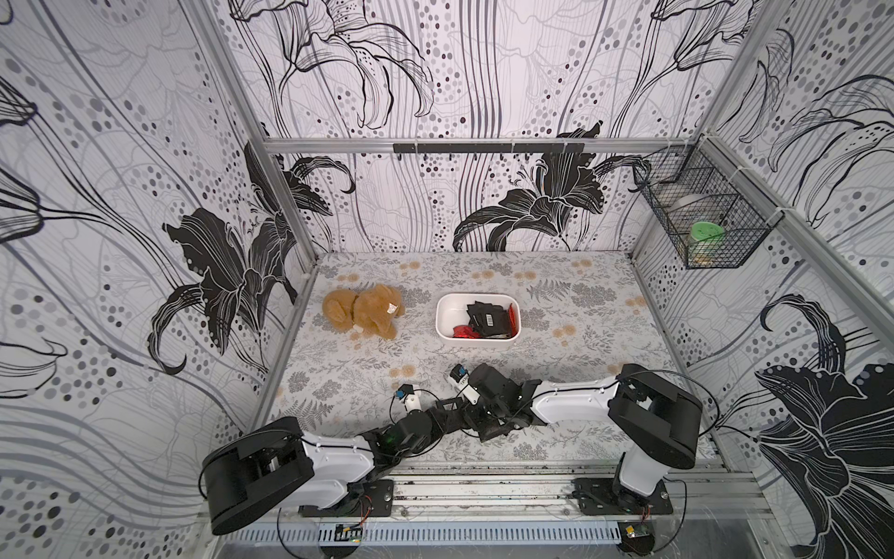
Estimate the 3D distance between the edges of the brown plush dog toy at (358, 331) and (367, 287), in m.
0.133
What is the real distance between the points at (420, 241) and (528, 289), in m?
0.420
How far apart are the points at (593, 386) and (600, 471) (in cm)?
40.6
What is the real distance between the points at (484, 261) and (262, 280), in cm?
70.3
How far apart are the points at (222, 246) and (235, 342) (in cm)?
24.1
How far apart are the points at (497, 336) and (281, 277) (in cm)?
70.5
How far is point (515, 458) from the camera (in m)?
0.810
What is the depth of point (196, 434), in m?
0.741
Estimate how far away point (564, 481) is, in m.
0.784
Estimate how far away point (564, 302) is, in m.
1.103
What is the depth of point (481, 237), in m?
1.223
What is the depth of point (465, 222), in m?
1.178
